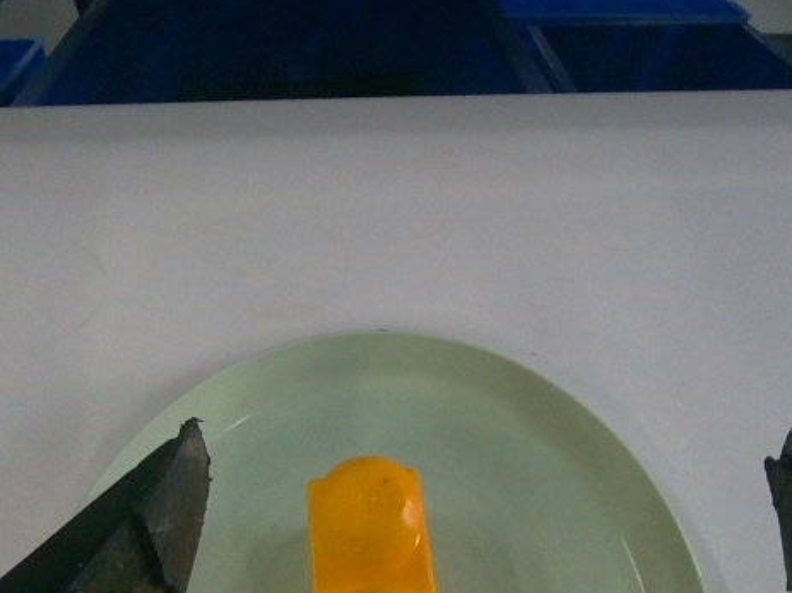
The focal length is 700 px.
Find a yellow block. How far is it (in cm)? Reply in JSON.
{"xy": [377, 585], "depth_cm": 15.5}
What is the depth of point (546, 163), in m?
0.34
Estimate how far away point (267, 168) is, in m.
0.33
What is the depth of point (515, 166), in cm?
33.8
